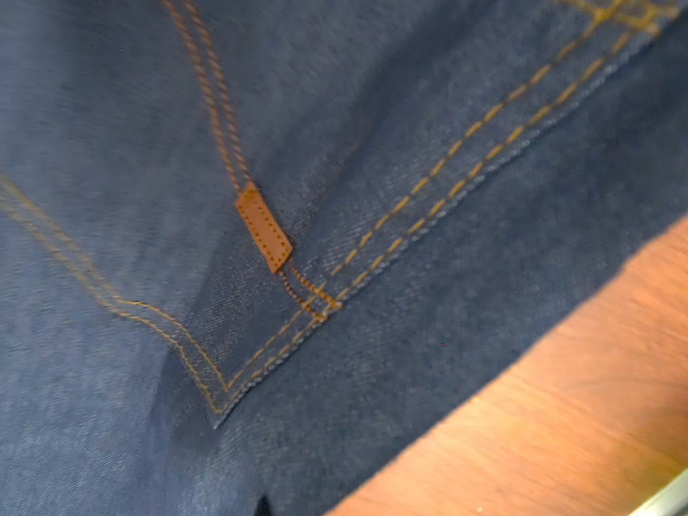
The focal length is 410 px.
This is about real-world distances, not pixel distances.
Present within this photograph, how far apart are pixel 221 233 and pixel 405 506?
0.466 ft

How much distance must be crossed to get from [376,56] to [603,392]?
13.1cm

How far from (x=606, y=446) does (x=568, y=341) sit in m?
0.04

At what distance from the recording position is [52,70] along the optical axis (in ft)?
0.34

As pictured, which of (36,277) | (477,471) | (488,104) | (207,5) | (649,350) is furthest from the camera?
(477,471)

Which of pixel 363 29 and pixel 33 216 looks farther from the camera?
pixel 33 216

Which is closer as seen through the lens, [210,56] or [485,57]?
[485,57]

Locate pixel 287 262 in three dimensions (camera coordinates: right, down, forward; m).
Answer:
(-0.015, 0.001, 0.102)

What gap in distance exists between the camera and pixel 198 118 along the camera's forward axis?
0.11m

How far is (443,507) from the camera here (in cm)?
17.8

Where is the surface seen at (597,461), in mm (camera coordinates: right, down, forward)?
(90, 70, 161)

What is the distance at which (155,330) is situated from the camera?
0.417 ft

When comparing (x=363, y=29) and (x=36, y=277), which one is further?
(x=36, y=277)

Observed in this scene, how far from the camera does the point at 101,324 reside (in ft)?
0.42

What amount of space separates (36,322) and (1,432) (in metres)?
0.06

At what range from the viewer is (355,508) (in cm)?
18.7

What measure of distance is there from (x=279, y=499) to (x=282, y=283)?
4.6 cm

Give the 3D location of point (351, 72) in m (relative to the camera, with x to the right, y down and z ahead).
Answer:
(0.001, -0.038, 0.093)

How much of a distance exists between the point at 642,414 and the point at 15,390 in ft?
0.74

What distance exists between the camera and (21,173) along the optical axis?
113mm

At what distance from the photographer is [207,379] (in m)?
0.12

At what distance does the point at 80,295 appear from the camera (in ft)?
0.41

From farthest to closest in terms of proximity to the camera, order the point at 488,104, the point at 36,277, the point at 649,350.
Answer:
the point at 649,350 > the point at 36,277 > the point at 488,104
